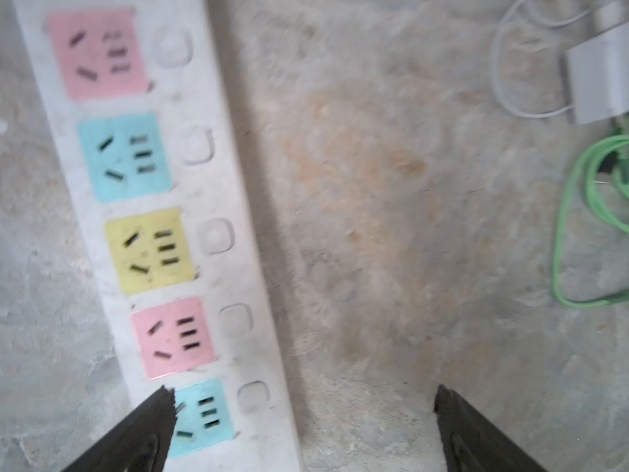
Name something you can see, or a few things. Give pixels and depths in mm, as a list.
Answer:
- long white power strip (241, 281): 135 mm

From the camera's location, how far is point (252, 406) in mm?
138

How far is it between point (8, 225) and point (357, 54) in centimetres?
22.1

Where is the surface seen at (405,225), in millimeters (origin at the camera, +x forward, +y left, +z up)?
(190, -63, 6)

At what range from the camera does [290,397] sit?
0.174m

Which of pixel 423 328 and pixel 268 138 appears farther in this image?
pixel 423 328

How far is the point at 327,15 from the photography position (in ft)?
0.567

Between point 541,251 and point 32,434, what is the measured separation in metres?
0.366

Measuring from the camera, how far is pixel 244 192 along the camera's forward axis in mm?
135

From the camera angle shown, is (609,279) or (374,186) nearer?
(374,186)

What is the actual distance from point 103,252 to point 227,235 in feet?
0.186

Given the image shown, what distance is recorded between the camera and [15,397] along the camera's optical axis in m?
0.136

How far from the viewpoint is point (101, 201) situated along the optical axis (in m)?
0.119

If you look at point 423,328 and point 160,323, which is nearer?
point 160,323

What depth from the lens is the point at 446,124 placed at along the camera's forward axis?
195 millimetres

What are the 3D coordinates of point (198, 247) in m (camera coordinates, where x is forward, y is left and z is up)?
(0.130, 0.058, -0.006)

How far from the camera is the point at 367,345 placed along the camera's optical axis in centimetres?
18.6

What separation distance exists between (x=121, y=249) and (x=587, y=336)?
1.166 ft
